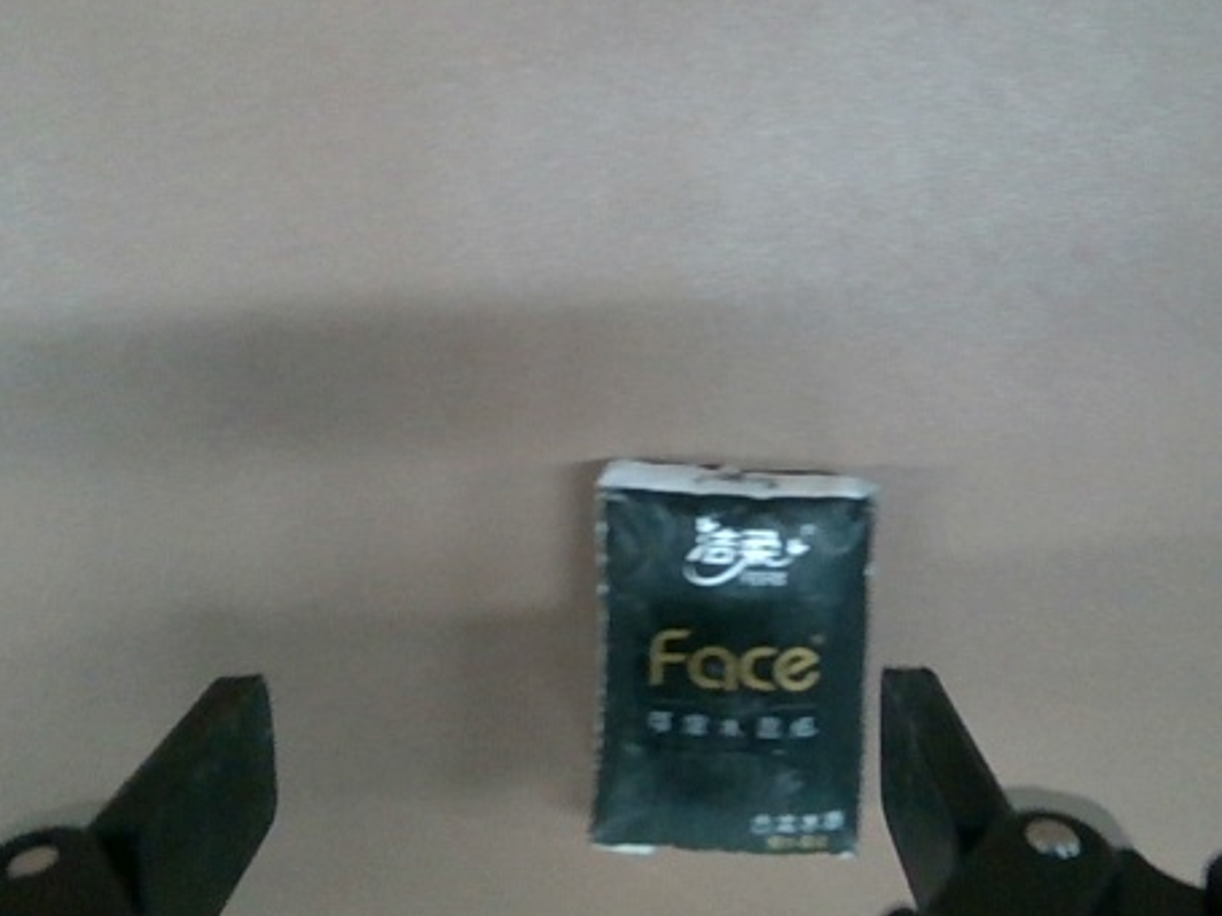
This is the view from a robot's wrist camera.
<question>what length is the black packet
A: 0.7 inches
B: 2.8 inches
C: 0.4 inches
D: 1.4 inches</question>
<answer>B</answer>
<question>Please work out how wide the black packet is.
A: 8.9 inches
B: 1.9 inches
C: 4.2 inches</question>
<answer>B</answer>
<question>Say the depth of the black packet.
A: 3.3 inches
B: 7.7 inches
C: 5.0 inches
D: 2.1 inches</question>
<answer>B</answer>
